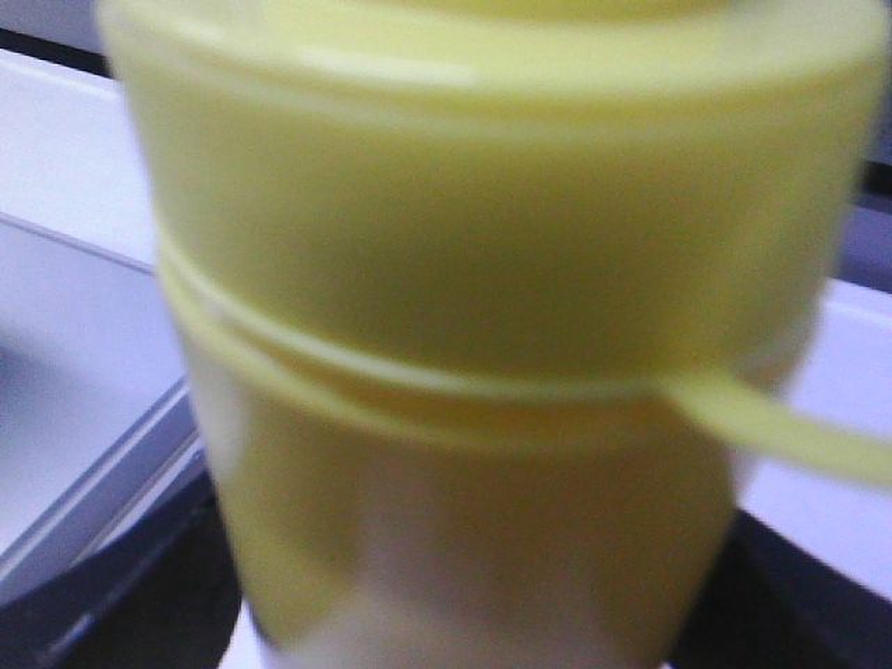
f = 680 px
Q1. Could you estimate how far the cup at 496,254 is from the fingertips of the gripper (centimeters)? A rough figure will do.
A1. The cup at 496,254 lies roughly 4 cm from the fingertips.

